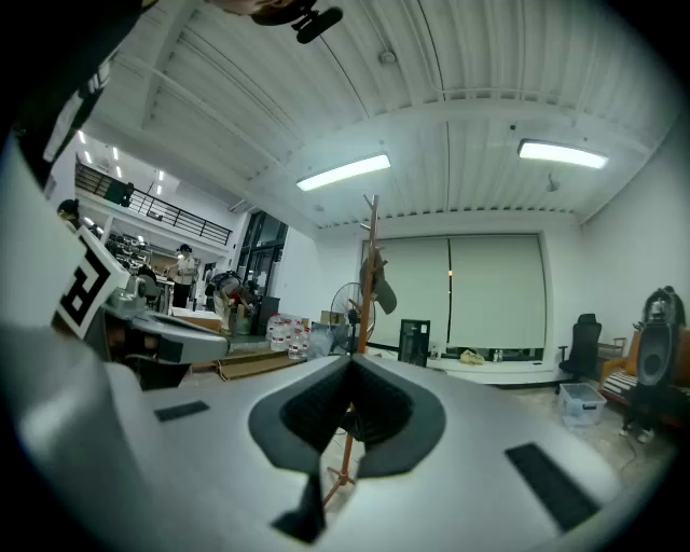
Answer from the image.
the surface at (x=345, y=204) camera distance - 2.8 meters
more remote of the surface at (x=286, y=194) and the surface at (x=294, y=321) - The surface at (x=294, y=321)
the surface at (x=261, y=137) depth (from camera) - 1.4 meters
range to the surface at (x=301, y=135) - 1.5 meters
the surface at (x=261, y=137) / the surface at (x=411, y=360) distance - 3.4 meters
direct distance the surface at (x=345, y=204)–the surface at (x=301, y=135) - 1.5 meters
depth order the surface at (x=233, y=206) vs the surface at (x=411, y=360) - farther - The surface at (x=233, y=206)
